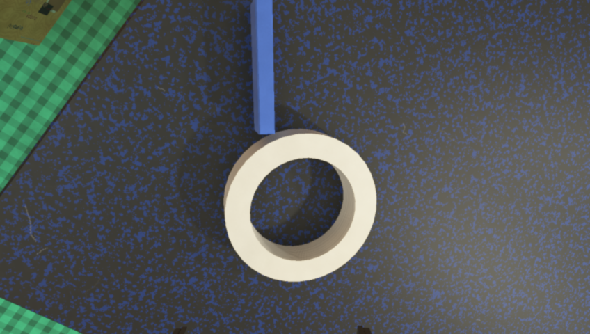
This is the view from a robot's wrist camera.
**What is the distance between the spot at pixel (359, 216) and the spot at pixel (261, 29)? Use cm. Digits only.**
14.3

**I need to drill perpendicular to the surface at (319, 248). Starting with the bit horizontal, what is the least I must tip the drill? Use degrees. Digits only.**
0

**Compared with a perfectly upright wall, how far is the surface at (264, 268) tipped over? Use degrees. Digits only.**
90

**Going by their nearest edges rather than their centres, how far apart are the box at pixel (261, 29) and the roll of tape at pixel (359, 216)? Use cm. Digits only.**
0.4

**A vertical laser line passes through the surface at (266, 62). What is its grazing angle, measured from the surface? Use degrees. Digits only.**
90

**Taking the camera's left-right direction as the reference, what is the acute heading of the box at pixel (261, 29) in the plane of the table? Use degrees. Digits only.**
90

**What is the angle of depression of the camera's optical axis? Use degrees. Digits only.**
71

